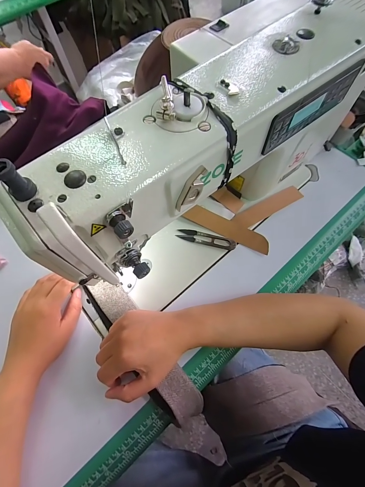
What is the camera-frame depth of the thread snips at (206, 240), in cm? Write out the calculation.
Edge pixels: (177, 231), (236, 245)
Actual size across the line of sight ≈ 10.3 cm
Size in pixels = √((236 − 177)² + (245 − 231)²) = 61 px
Focal length ≈ 240 px
Depth = focal length × actual size / size in pixels = 240 × 10.3 / 61 = 40.5 cm
